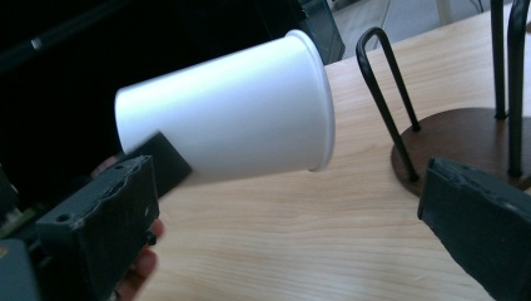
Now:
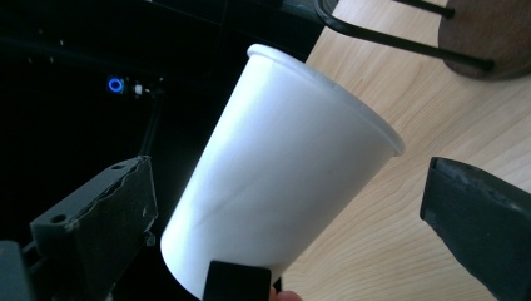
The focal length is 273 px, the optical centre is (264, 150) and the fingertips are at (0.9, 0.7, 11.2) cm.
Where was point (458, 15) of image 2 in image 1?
[420, 134]
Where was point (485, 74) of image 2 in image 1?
[408, 182]
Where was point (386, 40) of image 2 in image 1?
[381, 108]
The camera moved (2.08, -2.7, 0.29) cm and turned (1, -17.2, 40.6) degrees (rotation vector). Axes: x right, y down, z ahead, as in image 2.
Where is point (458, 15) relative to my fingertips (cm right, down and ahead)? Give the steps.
Same point in image 1: (420, 134)
Lens distortion: small
Corrected for the turn = (420, 134) rotated by (-1, 17.2, -40.6) degrees = (483, -17)
Parallax in y = -17 - 15 = -32 px
Pixels from centre = -17 - 150 = -167 px
Depth = (focal length · move down - pixels from centre · move ahead) / parallax = (273 · (-2.7) - (-167) · 0.29) / (-32) = (-737.1 - (-48.43)) / (-32) = -688.67 / (-32) = 21.5 cm
Right of the camera ≈ 15.5 cm
Down from the camera ≈ -10.7 cm
From the fingertips = (right, down, depth) - fingertips = (15.5, -10.7, 21.5) - (0.9, 0.7, 11.2) = (14.6, -11.4, 10.3) cm
Between the fingers? no
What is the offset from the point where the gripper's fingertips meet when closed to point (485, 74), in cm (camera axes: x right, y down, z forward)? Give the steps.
Same point in image 1: (408, 182)
Lens distortion: small
Corrected for the turn = (408, 182) rotated by (-1, 17.2, -40.6) degrees = (512, 36)
Parallax in y = 36 - 74 = -38 px
Pixels from centre = 36 - 150 = -114 px
Depth = (focal length · move down - pixels from centre · move ahead) / parallax = (273 · (-2.7) - (-114) · 0.29) / (-38) = (-737.1 - (-33.06)) / (-38) = -704.04 / (-38) = 18.5 cm
Right of the camera = (x - centre x) · depth / focal length = (485 - 264) · 18.5 / 273 = 15.0 cm
Down from the camera = (y - centre y) · depth / focal length = (74 - 150) · 18.5 / 273 = -5.2 cm
From the fingertips = (right, down, depth) - fingertips = (15.0, -5.2, 18.5) - (0.9, 0.7, 11.2) = (14.1, -5.9, 7.3) cm
Between the fingers? no
